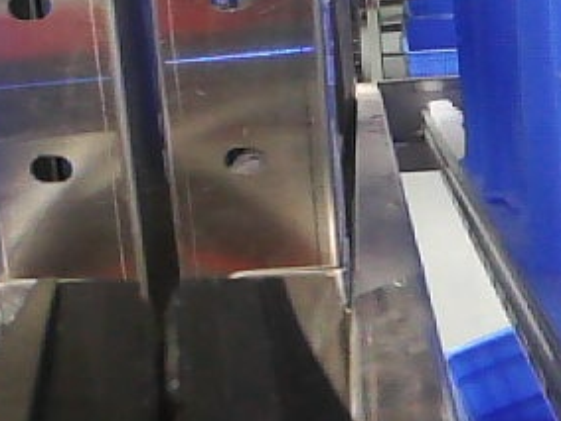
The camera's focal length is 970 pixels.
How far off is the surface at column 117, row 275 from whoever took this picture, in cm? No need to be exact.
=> 34 centimetres
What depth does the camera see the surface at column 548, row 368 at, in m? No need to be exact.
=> 0.40 metres
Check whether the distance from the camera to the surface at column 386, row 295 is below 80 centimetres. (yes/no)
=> Yes
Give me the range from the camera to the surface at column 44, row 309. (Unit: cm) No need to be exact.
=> 11 centimetres
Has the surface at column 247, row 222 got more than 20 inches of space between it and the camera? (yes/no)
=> No
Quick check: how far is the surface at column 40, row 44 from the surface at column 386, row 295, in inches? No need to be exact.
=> 5 inches
